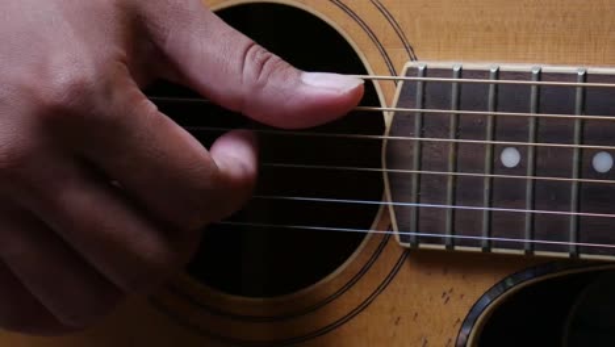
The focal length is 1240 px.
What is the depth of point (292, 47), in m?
0.441
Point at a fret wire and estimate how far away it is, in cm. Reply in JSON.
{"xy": [577, 162], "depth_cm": 37.8}
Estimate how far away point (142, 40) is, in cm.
37.4
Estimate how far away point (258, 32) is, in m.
0.434
